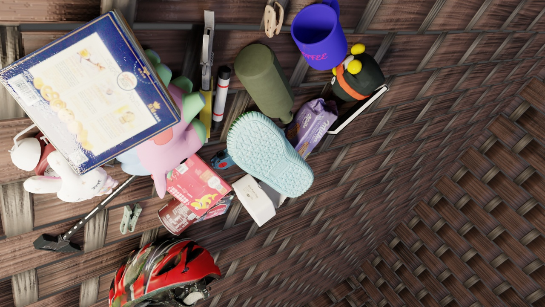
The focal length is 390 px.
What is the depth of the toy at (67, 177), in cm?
54.4
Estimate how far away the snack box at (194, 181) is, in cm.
75.6
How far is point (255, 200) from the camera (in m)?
0.913
